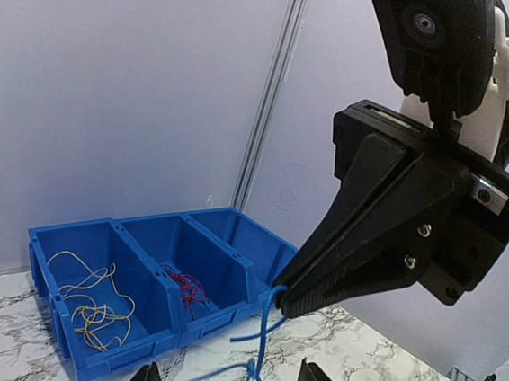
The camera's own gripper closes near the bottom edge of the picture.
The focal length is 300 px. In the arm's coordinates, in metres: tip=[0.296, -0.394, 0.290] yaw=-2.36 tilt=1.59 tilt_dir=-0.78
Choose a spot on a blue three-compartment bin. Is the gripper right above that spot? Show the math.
Blue three-compartment bin: at (218, 246)
Where the gripper would land: below the picture
Offset right in the picture: about 0.025 m
Offset up in the picture: about 0.406 m
Picture right, in the arm's axes = (cos(yaw), sin(yaw)) = (cos(-2.36), sin(-2.36)) = (-0.710, -0.704)
Picture up, in the arm's axes = (-sin(yaw), cos(yaw)) = (0.704, -0.710)
Move = offset right * picture right + offset up * picture up = 0.025 * (-0.710, -0.704) + 0.406 * (0.704, -0.710) = (0.268, -0.306) m
Target = tip + move = (0.296, -0.394) + (0.268, -0.306) = (0.564, -0.700) m
Distance to move = sqrt(0.268^2 + (-0.306)^2) = 0.407 m
Lined up (within 0.02 m)? 0.407 >= 0.02, so no
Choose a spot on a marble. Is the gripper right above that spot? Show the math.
Marble: at (2, 377)
Where the gripper would land: below the picture
Offset right in the picture: about -0.227 m
Offset up in the picture: about 0.113 m
Picture right, in the arm's axes = (cos(yaw), sin(yaw)) = (cos(-2.36), sin(-2.36)) = (-0.710, -0.704)
Picture up, in the arm's axes = (-sin(yaw), cos(yaw)) = (0.704, -0.710)
Move = offset right * picture right + offset up * picture up = -0.227 * (-0.710, -0.704) + 0.113 * (0.704, -0.710) = (0.241, 0.080) m
Target = tip + move = (0.296, -0.394) + (0.241, 0.080) = (0.537, -0.314) m
Distance to move = sqrt(0.241^2 + 0.080^2) = 0.254 m
Lined up (within 0.02 m)? 0.254 >= 0.02, so no
